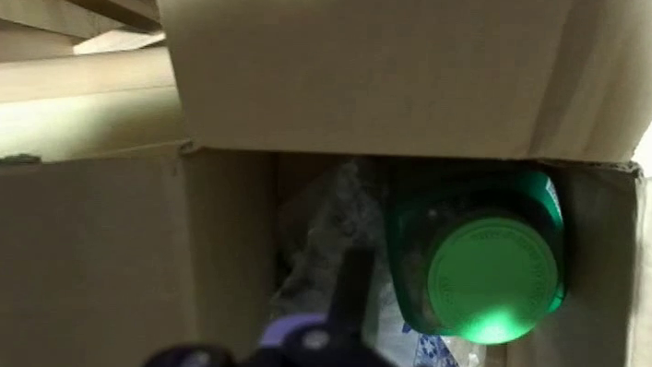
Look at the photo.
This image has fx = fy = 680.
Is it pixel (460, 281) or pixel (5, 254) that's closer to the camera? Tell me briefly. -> Pixel (5, 254), it seems.
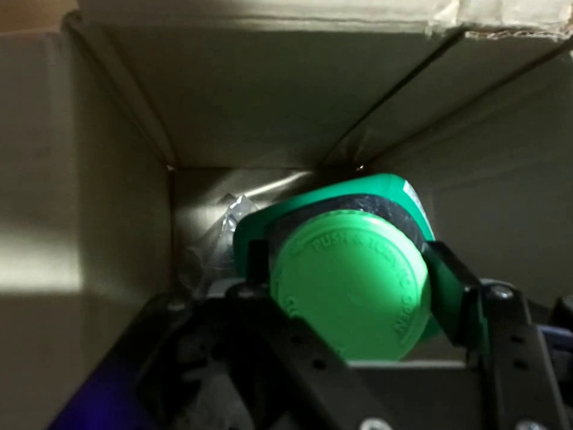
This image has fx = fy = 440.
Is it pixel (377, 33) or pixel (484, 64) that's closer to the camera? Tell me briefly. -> Pixel (377, 33), it seems.
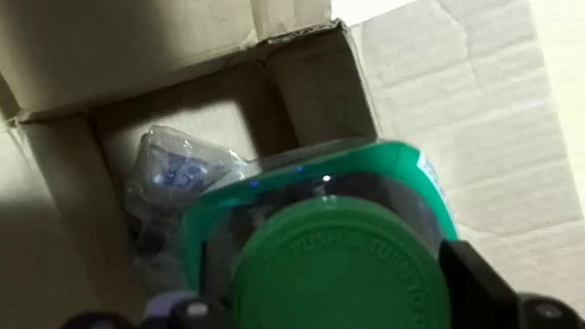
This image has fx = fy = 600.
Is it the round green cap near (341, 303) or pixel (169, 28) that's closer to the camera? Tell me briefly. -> The round green cap near (341, 303), it seems.
